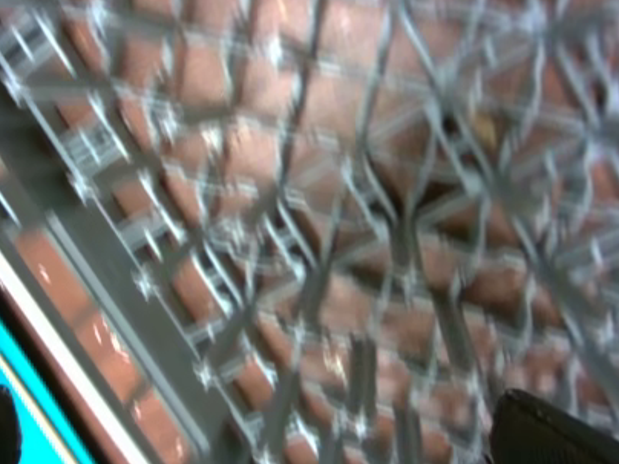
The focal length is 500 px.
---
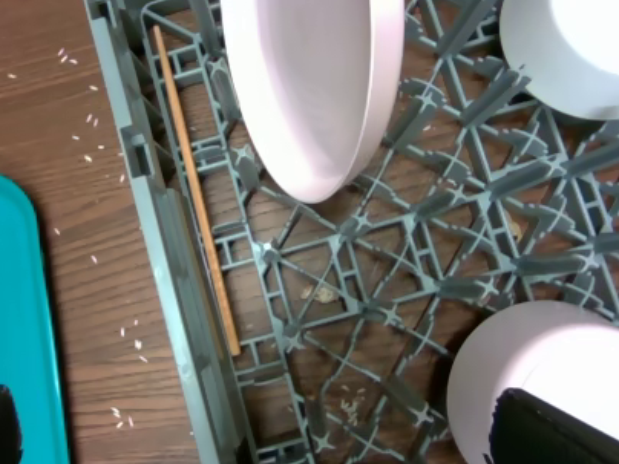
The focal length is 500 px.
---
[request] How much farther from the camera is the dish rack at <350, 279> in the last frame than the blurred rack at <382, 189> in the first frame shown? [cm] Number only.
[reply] 7.1
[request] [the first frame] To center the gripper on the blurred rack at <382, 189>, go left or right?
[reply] right
